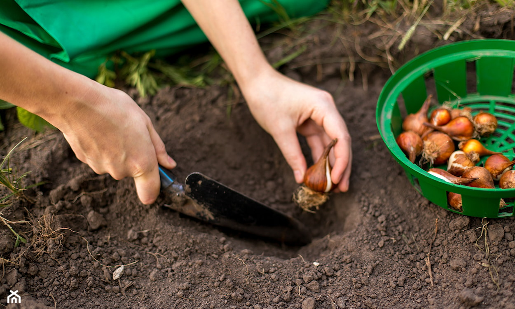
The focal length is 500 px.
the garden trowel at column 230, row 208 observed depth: 59.0 centimeters
